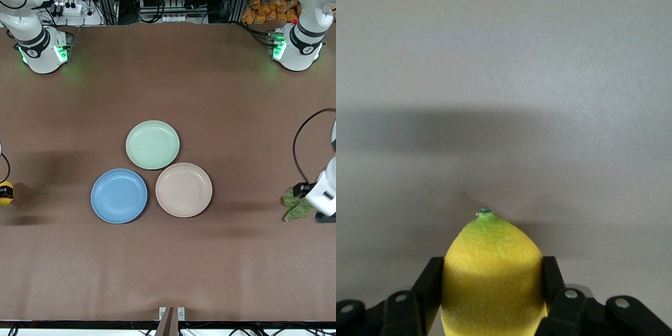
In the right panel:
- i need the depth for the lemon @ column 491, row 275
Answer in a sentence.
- The lemon @ column 491, row 275 is at a depth of 12.8 centimetres.
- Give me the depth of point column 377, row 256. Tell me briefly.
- The scene depth at point column 377, row 256 is 21.3 centimetres.
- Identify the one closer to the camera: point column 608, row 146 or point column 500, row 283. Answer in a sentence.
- Of the two, point column 608, row 146 and point column 500, row 283, the one nearest the camera is point column 500, row 283.
